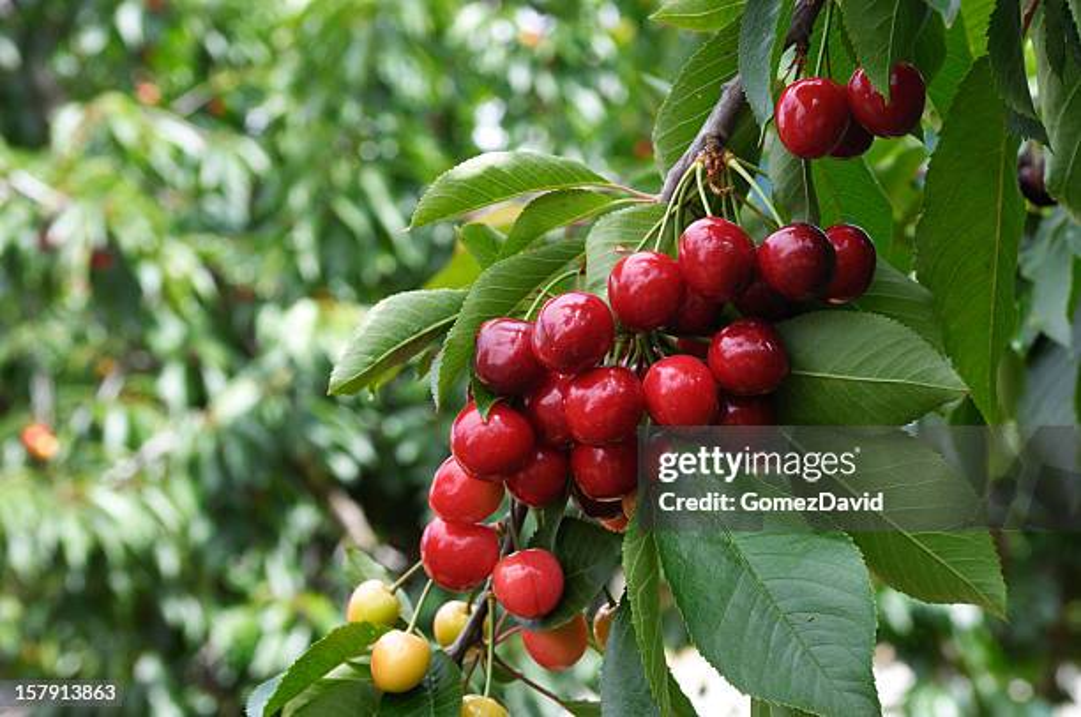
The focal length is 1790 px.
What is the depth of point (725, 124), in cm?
56.5
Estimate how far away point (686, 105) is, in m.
0.599
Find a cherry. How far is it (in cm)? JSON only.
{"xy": [491, 440], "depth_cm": 52.1}
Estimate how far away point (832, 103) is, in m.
0.536
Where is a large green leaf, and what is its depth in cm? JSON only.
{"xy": [974, 235], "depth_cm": 59.6}
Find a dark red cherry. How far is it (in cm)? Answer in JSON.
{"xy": [748, 357], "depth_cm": 49.4}
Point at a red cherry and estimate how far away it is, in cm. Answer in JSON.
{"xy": [573, 332], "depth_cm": 50.1}
